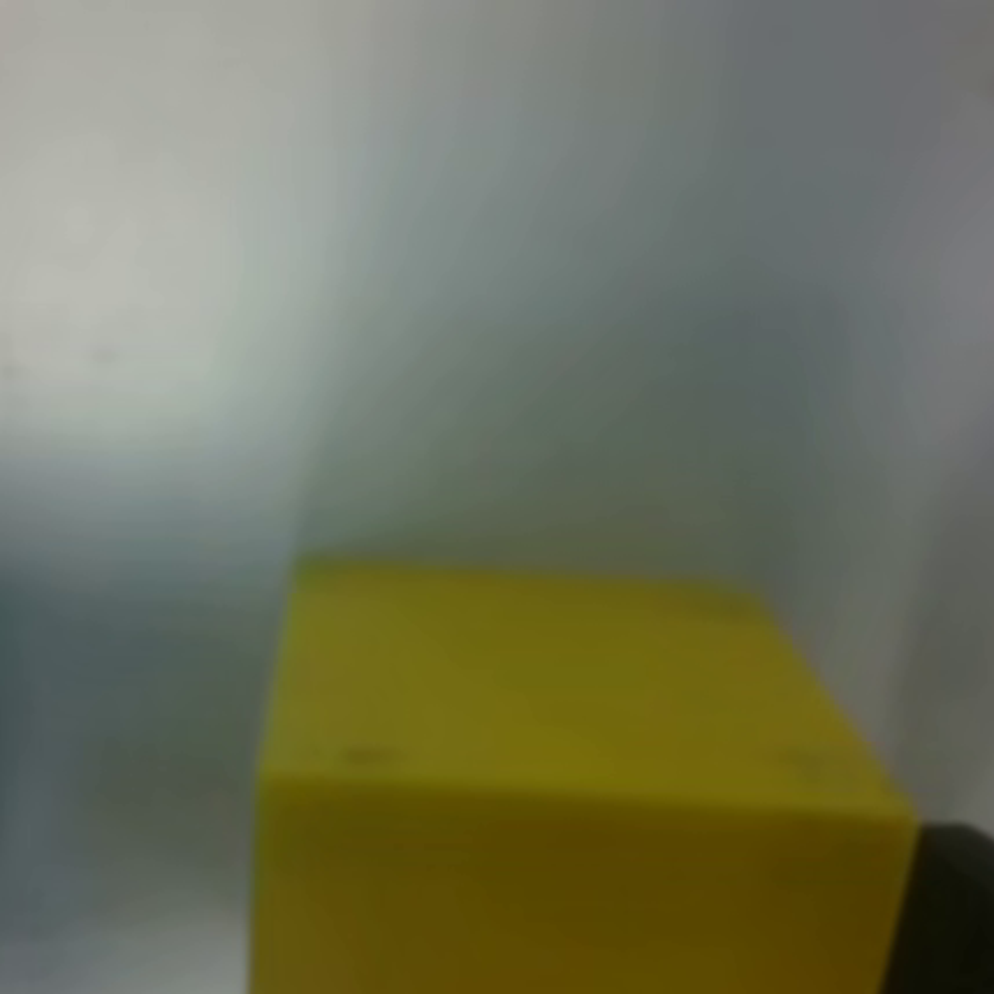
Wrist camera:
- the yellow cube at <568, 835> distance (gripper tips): 28 mm.
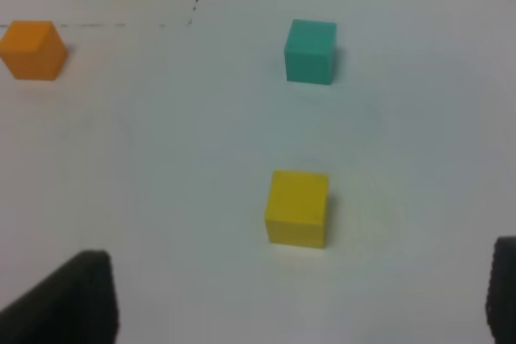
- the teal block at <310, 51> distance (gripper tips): 303 mm.
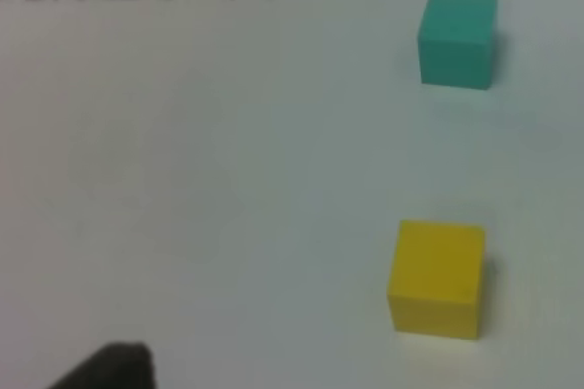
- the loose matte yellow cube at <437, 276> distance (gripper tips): 201 mm.
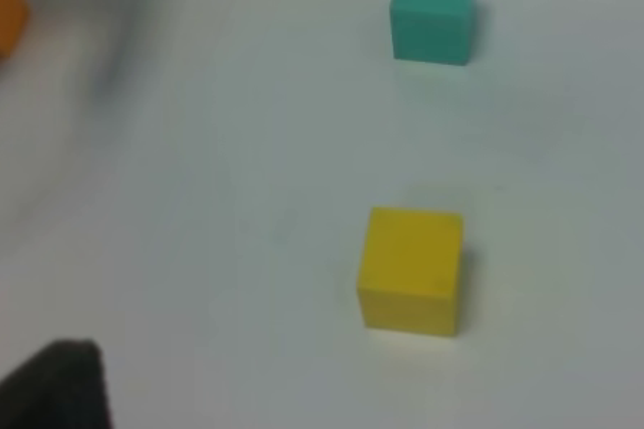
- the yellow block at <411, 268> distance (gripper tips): 201 mm.
